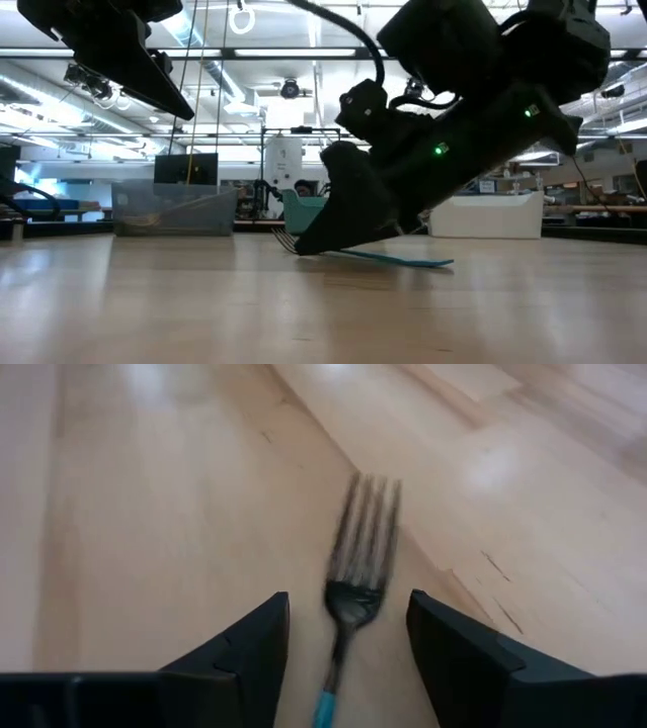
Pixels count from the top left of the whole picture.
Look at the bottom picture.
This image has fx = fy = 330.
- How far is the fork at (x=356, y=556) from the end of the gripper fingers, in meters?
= 0.022
